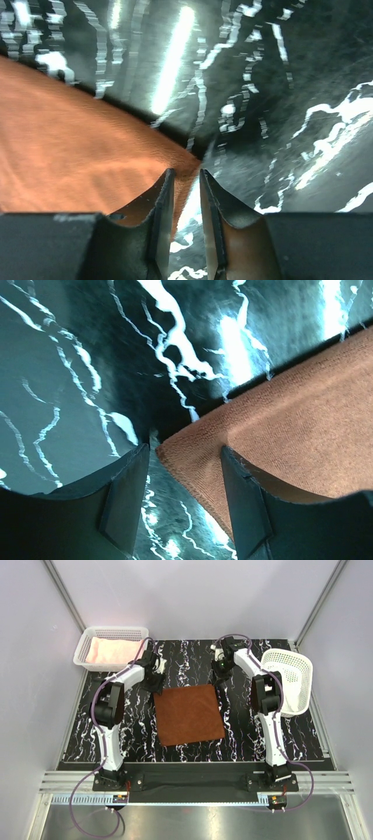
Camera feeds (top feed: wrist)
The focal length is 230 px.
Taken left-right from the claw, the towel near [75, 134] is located 9.2 cm left.
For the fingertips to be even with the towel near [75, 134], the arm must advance 4.6 cm.
